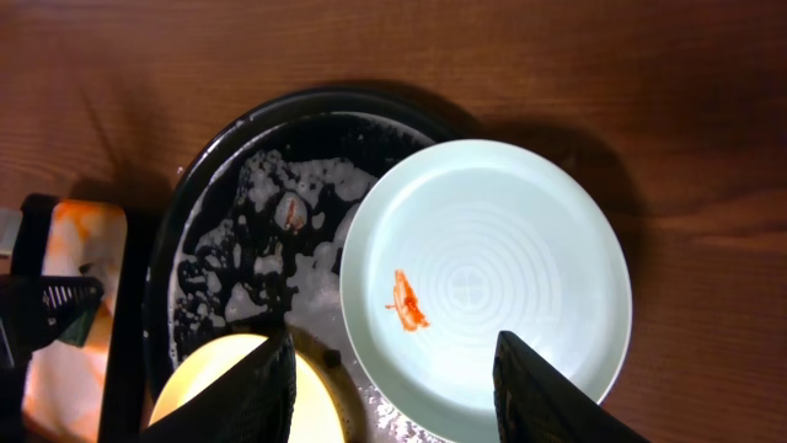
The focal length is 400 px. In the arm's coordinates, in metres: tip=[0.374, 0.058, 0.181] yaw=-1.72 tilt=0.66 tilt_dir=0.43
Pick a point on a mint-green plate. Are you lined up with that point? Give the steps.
Mint-green plate: pixel (492, 283)
Spot straight below the gripper: (498, 302)
Gap right in the picture: about -0.003 m
Gap up in the picture: about 0.012 m
Picture right, in the arm's axes = (cos(yaw), sin(yaw)) = (cos(-1.72), sin(-1.72)) = (-0.149, -0.989)
Picture up, in the arm's axes = (-sin(yaw), cos(yaw)) = (0.989, -0.149)
Move = gap right * picture right + gap up * picture up = -0.003 * (-0.149, -0.989) + 0.012 * (0.989, -0.149) = (0.012, 0.001) m
Goal = tip + move = (0.374, 0.058) + (0.012, 0.001) = (0.386, 0.059) m
Length of the move = sqrt(0.012^2 + 0.001^2) = 0.012 m
Lined up (within 0.02 m)? 0.012 < 0.02, so yes
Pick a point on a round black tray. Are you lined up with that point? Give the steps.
Round black tray: pixel (174, 247)
Spot straight below the gripper: (498, 302)
Gap right in the picture: about -0.304 m
Gap up in the picture: about 0.039 m
Picture right, in the arm's axes = (cos(yaw), sin(yaw)) = (cos(-1.72), sin(-1.72)) = (-0.149, -0.989)
Picture up, in the arm's axes = (-sin(yaw), cos(yaw)) = (0.989, -0.149)
Move = gap right * picture right + gap up * picture up = -0.304 * (-0.149, -0.989) + 0.039 * (0.989, -0.149) = (0.084, 0.295) m
Goal = tip + move = (0.374, 0.058) + (0.084, 0.295) = (0.458, 0.353) m
Length of the move = sqrt(0.084^2 + 0.295^2) = 0.307 m
Lined up (within 0.02 m)? 0.307 >= 0.02, so no
